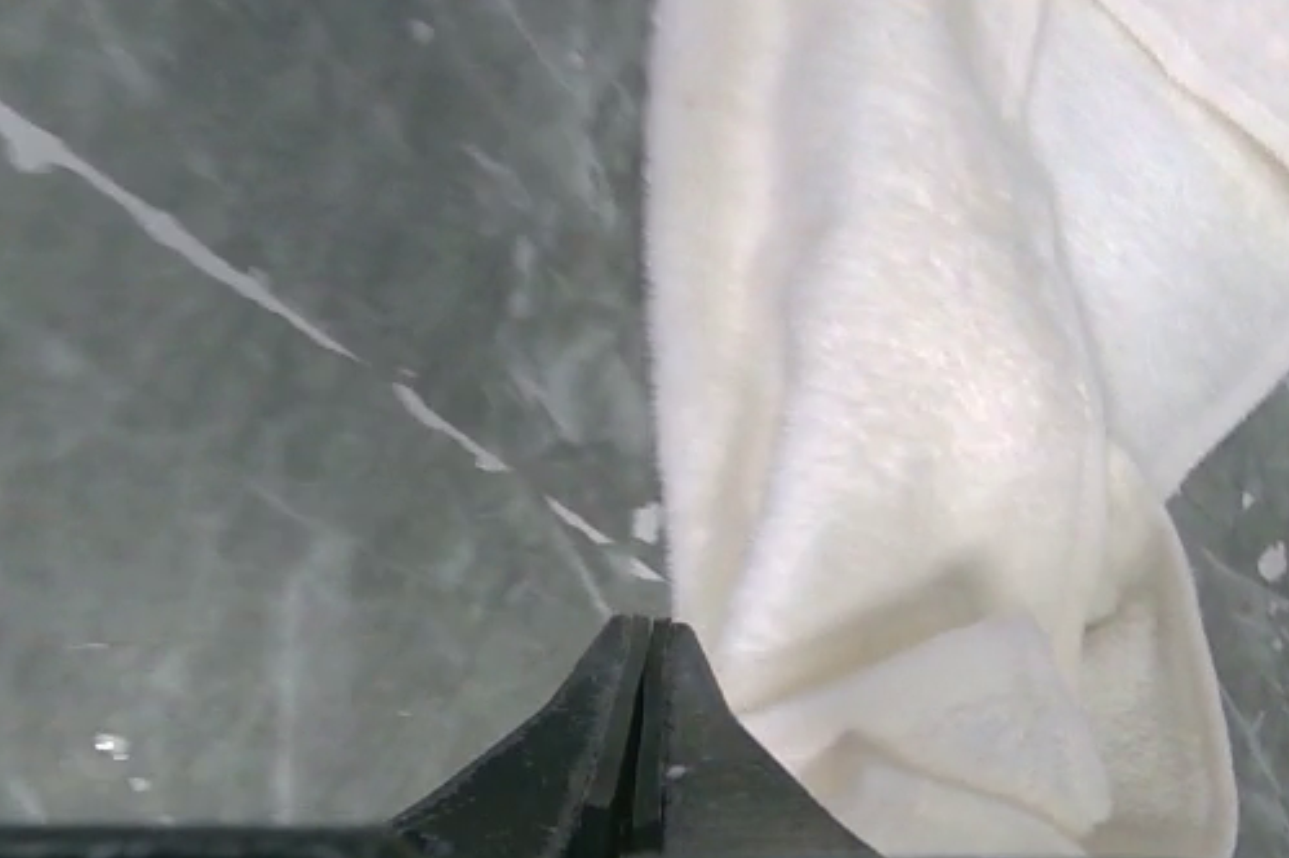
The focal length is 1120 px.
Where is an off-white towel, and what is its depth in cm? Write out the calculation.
Position in the image: (1011, 91)
Edge pixels: (657, 373), (1282, 373)
Size in pixels = 1282 − 657 = 625 px
Physical size ≈ 14.1 cm
Depth = focal length × physical size / size in pixels = 1120 × 14.1 / 625 = 25.3 cm
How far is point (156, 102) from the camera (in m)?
0.247
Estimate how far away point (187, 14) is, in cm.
24.8
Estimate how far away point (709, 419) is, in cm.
23.8
